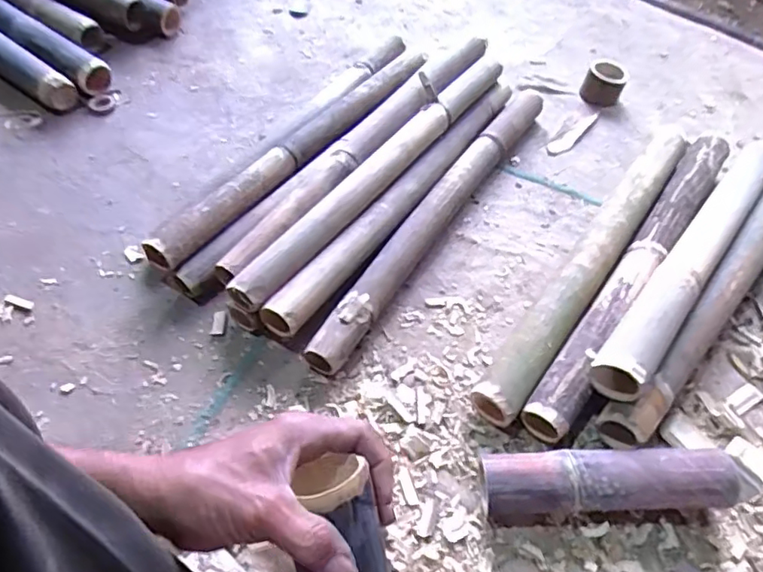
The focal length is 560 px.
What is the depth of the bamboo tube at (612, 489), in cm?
59.2
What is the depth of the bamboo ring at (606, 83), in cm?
107.9
